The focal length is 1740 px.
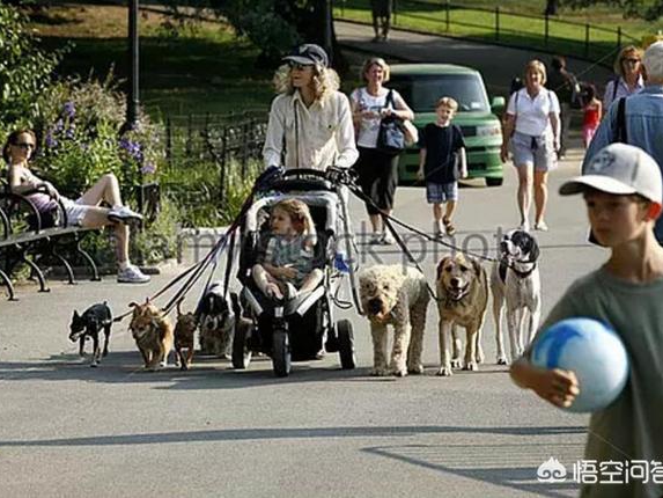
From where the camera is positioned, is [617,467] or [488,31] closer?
[617,467]

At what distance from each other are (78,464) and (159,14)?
48.1 metres

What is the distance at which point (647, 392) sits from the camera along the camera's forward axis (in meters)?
5.18

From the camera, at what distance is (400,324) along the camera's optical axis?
441 inches

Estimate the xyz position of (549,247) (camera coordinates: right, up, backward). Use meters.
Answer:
(2.29, 0.02, -18.30)

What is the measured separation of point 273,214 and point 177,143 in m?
10.1

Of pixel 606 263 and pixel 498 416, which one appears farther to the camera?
pixel 498 416

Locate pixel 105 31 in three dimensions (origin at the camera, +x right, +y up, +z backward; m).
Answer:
(-6.94, 6.67, -53.35)

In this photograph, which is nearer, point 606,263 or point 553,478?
point 606,263

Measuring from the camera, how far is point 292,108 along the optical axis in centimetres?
1272

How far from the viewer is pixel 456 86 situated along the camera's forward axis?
90.3ft

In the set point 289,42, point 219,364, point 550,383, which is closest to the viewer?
point 550,383

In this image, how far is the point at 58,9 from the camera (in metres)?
54.7

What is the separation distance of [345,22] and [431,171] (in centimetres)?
4470

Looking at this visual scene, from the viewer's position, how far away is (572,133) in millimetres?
37357

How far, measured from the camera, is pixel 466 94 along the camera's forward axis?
90.1 ft

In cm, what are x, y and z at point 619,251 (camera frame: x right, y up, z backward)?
(86, -1, -518)

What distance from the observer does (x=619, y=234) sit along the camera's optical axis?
5152 millimetres

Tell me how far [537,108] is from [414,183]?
669 centimetres

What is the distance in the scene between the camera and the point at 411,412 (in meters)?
10.2

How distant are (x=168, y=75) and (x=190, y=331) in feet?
119

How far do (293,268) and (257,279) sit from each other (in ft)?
0.97

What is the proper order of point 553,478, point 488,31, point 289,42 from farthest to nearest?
point 488,31, point 289,42, point 553,478
